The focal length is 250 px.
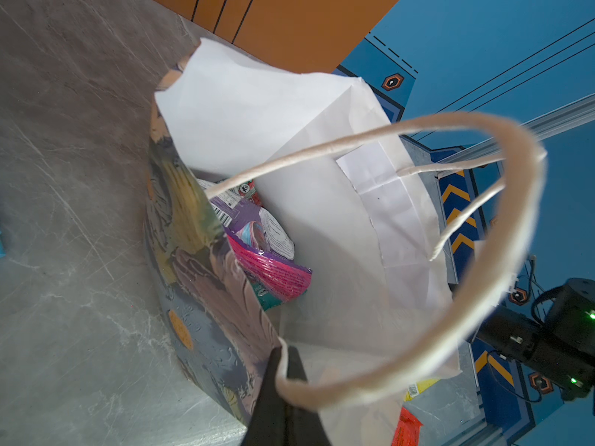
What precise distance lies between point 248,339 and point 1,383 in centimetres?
28.0

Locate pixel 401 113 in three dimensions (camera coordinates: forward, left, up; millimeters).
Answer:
(665, -271, 270)

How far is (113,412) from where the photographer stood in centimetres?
25.4

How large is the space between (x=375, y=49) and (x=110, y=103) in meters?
0.468

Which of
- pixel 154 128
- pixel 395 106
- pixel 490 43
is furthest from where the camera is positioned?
pixel 395 106

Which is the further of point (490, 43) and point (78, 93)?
point (490, 43)

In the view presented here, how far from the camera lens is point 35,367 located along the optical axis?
0.228m

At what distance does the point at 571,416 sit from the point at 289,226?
33.70 inches

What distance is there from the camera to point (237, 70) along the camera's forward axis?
0.125 metres

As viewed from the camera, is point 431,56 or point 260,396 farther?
point 431,56

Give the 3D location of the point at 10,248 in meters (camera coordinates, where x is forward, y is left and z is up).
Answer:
(0.235, 0.283, -0.024)

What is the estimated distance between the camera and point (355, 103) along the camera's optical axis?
16.7 centimetres

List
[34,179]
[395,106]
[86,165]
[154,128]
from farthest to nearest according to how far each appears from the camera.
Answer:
1. [395,106]
2. [86,165]
3. [34,179]
4. [154,128]

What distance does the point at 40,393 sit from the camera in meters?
0.227

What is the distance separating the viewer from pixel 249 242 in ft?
0.822

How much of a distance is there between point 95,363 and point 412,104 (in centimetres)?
75.9

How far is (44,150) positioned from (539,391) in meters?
1.102

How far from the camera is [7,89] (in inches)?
10.16

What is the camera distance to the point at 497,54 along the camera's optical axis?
0.526 m

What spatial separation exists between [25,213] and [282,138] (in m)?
0.277

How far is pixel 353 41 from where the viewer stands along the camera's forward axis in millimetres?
473

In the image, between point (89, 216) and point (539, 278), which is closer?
point (89, 216)

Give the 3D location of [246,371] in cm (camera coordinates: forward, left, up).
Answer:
(12.4, 2.5, -6.9)
